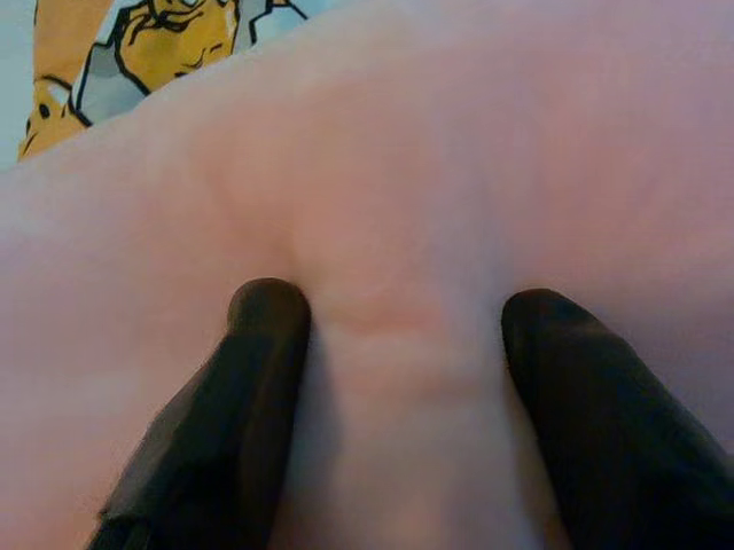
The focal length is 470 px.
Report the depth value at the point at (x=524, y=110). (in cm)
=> About 10.4cm.
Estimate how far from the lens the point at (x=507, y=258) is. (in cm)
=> Around 9.6cm.
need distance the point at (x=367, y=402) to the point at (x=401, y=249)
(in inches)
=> Roughly 1.2in in a straight line.
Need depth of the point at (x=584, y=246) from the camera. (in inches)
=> Around 3.9in.
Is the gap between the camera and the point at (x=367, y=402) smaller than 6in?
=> Yes.
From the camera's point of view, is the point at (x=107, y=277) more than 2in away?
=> Yes.
